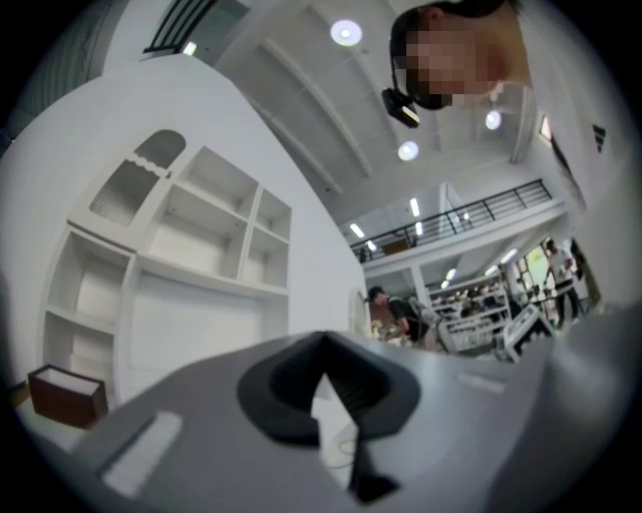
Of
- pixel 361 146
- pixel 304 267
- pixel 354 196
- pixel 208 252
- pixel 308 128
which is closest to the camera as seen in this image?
pixel 208 252

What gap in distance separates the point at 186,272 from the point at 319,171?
5.785 meters

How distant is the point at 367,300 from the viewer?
2301 mm

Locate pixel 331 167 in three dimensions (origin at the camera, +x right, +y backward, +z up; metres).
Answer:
(0.370, -5.142, 3.316)

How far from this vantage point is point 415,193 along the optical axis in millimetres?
4717

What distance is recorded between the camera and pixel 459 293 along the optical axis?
3093 mm

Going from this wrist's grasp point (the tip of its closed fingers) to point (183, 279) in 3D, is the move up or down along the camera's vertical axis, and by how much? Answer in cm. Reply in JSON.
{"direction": "down", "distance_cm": 4.3}

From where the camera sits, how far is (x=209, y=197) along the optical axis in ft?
2.458

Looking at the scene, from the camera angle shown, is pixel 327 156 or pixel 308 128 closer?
pixel 308 128

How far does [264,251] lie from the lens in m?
0.978

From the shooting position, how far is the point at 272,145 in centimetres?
147.5

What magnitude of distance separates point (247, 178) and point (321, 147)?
4.898 meters

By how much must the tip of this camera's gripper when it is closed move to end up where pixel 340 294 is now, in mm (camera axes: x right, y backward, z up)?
(219, -1658, -397)

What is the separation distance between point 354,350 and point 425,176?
6.510m

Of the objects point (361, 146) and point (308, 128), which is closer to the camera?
point (308, 128)

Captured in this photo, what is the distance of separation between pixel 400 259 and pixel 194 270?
4494mm

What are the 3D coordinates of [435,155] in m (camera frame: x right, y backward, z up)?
(4.297, -4.242, 3.806)

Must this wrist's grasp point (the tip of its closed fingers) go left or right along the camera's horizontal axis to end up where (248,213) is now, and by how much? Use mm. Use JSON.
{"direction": "left", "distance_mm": 399}

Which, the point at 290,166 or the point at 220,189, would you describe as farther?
the point at 290,166

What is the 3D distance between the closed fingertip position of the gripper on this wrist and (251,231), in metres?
0.706

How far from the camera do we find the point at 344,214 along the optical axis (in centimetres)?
603.0

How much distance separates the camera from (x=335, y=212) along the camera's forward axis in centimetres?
623.0

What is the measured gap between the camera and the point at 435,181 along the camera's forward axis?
429.8cm

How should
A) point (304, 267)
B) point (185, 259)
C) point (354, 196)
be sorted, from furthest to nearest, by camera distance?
point (354, 196), point (304, 267), point (185, 259)

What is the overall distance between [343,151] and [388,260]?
156.26 inches

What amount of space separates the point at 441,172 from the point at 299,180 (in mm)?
5588

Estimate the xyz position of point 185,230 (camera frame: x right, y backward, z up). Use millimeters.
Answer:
(-695, -609, 131)
